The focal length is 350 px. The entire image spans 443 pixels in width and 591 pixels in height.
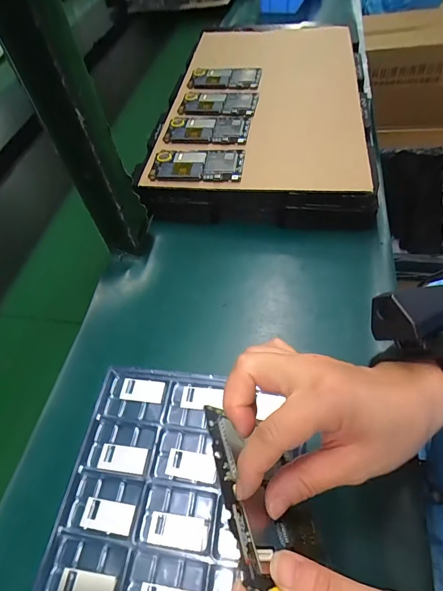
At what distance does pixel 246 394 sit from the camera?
19.7cm

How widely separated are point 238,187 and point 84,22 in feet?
4.753

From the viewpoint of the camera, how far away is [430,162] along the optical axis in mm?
911

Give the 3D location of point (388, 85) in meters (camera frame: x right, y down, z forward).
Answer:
(0.681, -0.857, 1.426)

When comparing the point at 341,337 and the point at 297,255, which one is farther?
the point at 297,255

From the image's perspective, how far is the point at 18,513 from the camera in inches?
12.49

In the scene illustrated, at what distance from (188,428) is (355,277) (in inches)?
10.53

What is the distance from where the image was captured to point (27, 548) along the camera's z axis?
0.308 m

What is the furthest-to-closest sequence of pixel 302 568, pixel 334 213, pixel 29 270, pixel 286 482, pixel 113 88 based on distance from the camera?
1. pixel 113 88
2. pixel 29 270
3. pixel 334 213
4. pixel 286 482
5. pixel 302 568

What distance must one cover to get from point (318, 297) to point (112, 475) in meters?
0.285

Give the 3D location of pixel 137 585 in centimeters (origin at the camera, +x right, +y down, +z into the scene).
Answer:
(-6.5, 22.4, 27.1)

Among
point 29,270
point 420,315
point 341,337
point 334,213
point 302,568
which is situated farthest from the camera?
point 29,270

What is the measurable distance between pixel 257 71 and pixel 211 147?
0.696 feet

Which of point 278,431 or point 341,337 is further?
point 341,337

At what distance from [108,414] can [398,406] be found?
265 millimetres

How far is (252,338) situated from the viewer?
39.5 centimetres

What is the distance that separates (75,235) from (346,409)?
51.6cm

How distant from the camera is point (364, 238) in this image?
0.462 m

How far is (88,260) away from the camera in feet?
1.931

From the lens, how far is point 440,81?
1.450 metres

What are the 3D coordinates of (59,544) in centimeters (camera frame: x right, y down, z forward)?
(-13.3, 20.4, 28.8)

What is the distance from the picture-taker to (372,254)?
44.8cm

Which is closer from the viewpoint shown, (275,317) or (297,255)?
(275,317)
